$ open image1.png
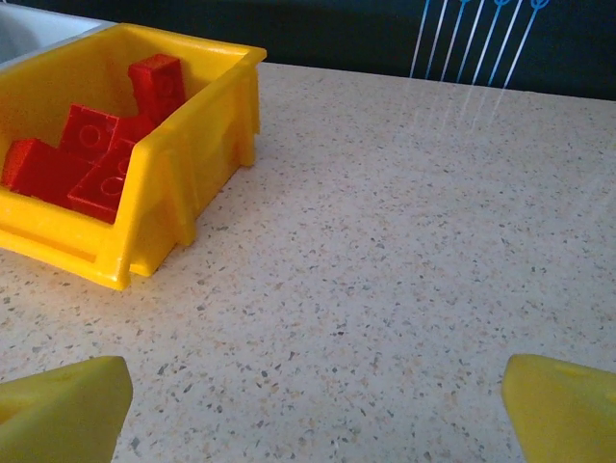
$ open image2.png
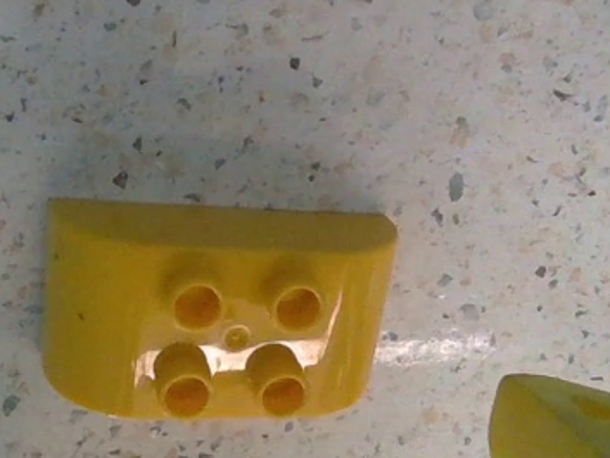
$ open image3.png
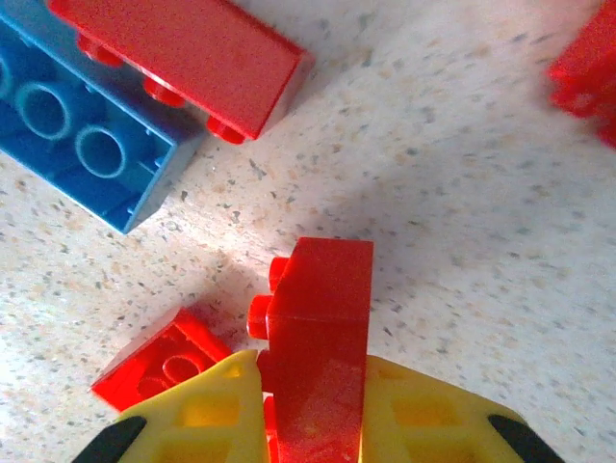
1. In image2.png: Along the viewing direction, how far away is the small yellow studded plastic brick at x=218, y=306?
0.108m
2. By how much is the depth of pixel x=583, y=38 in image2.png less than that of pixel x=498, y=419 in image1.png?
0.035m
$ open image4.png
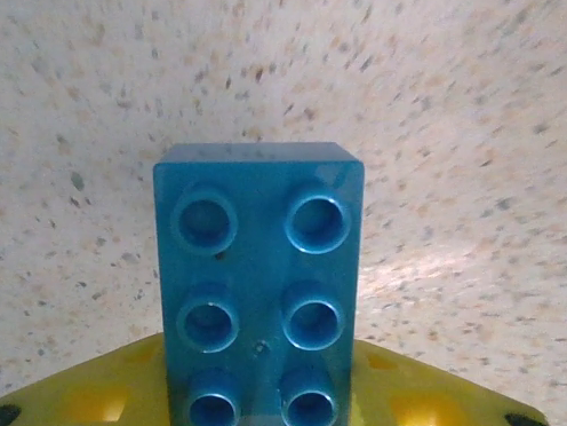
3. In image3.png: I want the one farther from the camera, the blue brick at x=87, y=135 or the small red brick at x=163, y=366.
the small red brick
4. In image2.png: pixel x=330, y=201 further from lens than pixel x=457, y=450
no
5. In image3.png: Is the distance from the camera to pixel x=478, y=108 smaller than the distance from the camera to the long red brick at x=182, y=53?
no
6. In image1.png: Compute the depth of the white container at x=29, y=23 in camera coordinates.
0.298m
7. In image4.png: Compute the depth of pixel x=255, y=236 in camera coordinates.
0.065m
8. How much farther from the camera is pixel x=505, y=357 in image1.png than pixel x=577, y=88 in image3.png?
0.102m
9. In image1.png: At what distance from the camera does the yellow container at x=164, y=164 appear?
0.180m
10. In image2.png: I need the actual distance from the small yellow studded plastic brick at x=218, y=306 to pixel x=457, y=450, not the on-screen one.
0.080m
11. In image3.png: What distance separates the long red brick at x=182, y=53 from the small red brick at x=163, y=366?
0.095m
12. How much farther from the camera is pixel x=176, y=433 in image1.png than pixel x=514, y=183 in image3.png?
0.049m
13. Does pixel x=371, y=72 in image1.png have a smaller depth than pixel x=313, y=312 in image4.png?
no
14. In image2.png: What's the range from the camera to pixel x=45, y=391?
0.127m
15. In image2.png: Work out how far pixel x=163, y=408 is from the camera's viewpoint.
0.112m
